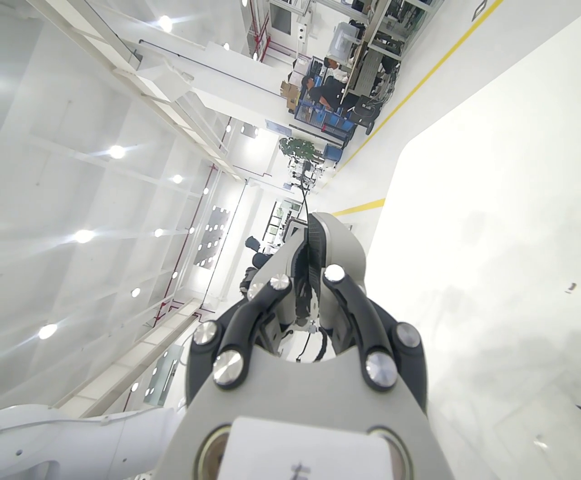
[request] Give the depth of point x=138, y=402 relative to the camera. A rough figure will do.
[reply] 560 cm, roughly.
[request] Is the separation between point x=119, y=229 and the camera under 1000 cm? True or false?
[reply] True.
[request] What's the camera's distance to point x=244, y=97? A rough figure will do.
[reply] Roughly 479 cm from the viewpoint.
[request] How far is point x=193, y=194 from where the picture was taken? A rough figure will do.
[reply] Maybe 717 cm.
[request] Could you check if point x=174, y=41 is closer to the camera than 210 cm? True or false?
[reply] False.
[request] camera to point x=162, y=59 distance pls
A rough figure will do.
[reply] Its depth is about 400 cm.
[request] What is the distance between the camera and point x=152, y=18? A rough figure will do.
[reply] I'd estimate 405 cm.
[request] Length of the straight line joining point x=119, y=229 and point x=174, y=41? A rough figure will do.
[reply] It comes to 439 cm.
